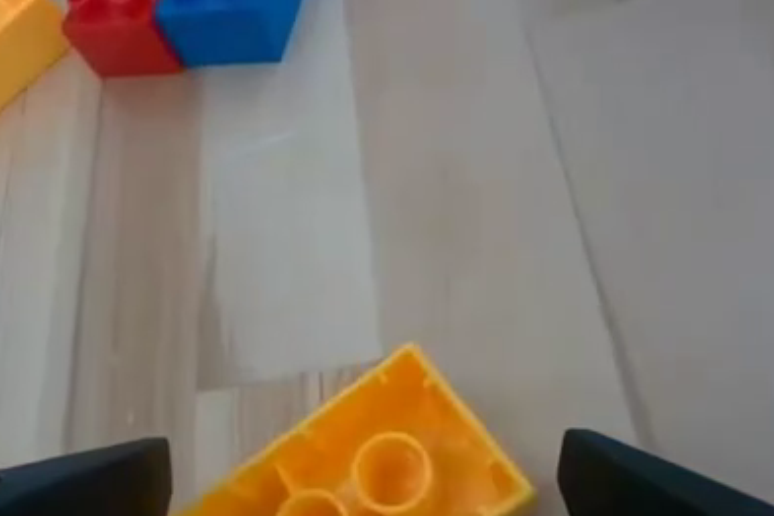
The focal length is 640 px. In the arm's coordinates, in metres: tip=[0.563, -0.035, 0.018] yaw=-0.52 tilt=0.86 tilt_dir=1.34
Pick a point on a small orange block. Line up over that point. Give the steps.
Small orange block: pixel (379, 493)
Going straight down, the gripper lands at: (362, 461)
Offset right in the picture ≈ 0.003 m
Offset up in the picture ≈ -0.006 m
Picture right, in the arm's axes = (cos(yaw), sin(yaw)) = (cos(-0.52), sin(-0.52)) = (0.868, -0.497)
Picture up, in the arm's axes = (-sin(yaw), cos(yaw)) = (0.497, 0.868)
Move = offset right * picture right + offset up * picture up = 0.003 * (0.868, -0.497) + (-0.006) * (0.497, 0.868) = (0.000, -0.007) m
Target = tip + move = (0.563, -0.035) + (0.000, -0.007) = (0.563, -0.042) m
Length of the move = sqrt(0.000^2 + (-0.007)^2) = 0.007 m
Already lined up (within 0.02 m)? 0.007 < 0.02, so yes
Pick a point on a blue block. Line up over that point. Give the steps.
Blue block: pixel (225, 26)
Going straight down, the gripper lands at: (362, 461)
Offset right in the picture ≈ -0.031 m
Offset up in the picture ≈ 0.121 m
Picture right, in the arm's axes = (cos(yaw), sin(yaw)) = (cos(-0.52), sin(-0.52)) = (0.868, -0.497)
Picture up, in the arm's axes = (-sin(yaw), cos(yaw)) = (0.497, 0.868)
Move = offset right * picture right + offset up * picture up = -0.031 * (0.868, -0.497) + 0.121 * (0.497, 0.868) = (0.033, 0.120) m
Target = tip + move = (0.563, -0.035) + (0.033, 0.120) = (0.596, 0.085) m
Length of the move = sqrt(0.033^2 + 0.120^2) = 0.124 m
Already lined up (within 0.02 m)? 0.124 >= 0.02, so no
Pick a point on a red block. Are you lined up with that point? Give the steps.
Red block: pixel (111, 30)
Going straight down, the gripper lands at: (362, 461)
Offset right in the picture ≈ -0.065 m
Offset up in the picture ≈ 0.128 m
Picture right, in the arm's axes = (cos(yaw), sin(yaw)) = (cos(-0.52), sin(-0.52)) = (0.868, -0.497)
Picture up, in the arm's axes = (-sin(yaw), cos(yaw)) = (0.497, 0.868)
Move = offset right * picture right + offset up * picture up = -0.065 * (0.868, -0.497) + 0.128 * (0.497, 0.868) = (0.007, 0.143) m
Target = tip + move = (0.563, -0.035) + (0.007, 0.143) = (0.570, 0.108) m
Length of the move = sqrt(0.007^2 + 0.143^2) = 0.143 m
Lined up (within 0.02 m)? 0.143 >= 0.02, so no
